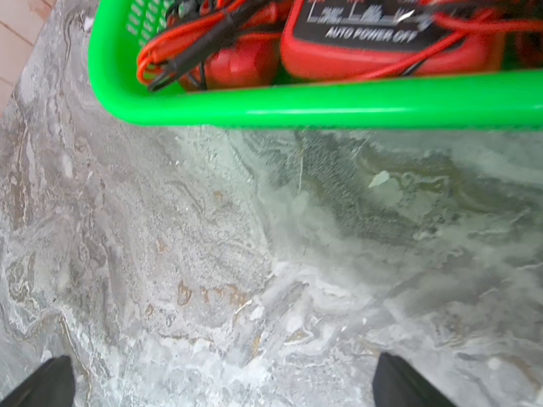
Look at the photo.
In end-effector coordinates, the vertical delta from the gripper's pointing axis to the red multimeter at x=346, y=35 is 78 mm up.
Pointing the fingers straight at the basket at x=508, y=107 calls for a shift of 91 mm right and 61 mm up.
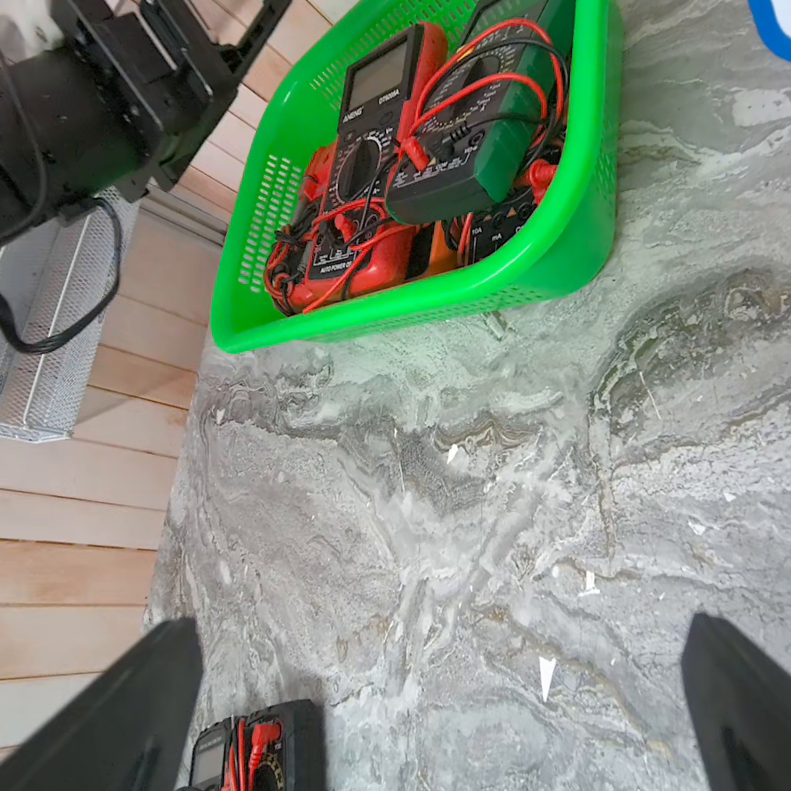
In end-effector coordinates, the vertical delta from the gripper's pointing axis to the dark green multimeter is 61 mm up.
